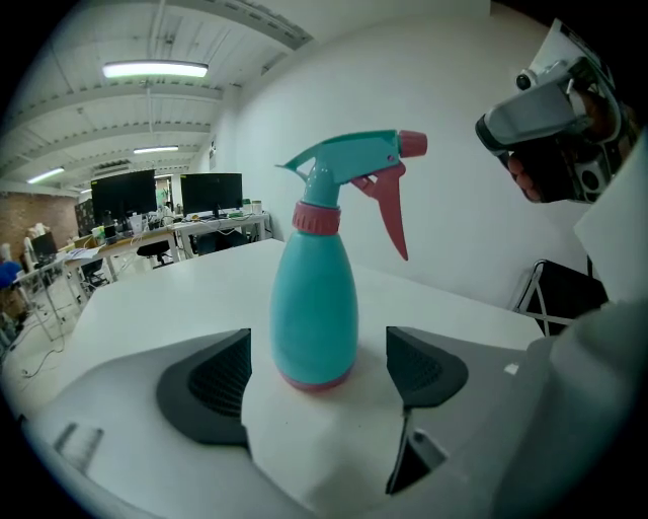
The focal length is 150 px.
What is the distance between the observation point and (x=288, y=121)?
1.167m

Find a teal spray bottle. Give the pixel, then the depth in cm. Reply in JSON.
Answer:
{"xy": [313, 315], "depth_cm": 8.6}

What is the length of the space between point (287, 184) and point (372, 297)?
1.444 metres

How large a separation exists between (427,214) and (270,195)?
59.46 inches

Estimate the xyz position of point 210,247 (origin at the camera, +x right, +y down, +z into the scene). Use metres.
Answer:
(-1.157, -0.087, 1.365)

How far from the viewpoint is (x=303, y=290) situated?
84mm

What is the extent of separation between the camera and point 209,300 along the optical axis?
21.8 centimetres

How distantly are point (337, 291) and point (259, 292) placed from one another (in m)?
0.209

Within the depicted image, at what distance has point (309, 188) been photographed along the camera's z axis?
3.23 inches

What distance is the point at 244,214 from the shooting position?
1.416 metres

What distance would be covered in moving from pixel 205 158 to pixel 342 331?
4942 millimetres

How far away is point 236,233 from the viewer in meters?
1.607

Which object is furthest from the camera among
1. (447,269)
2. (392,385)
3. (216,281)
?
(447,269)

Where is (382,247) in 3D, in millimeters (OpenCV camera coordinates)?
(403, -57, 991)

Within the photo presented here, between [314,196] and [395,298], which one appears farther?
[395,298]

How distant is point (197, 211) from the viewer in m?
1.130

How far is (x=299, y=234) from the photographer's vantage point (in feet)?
0.280
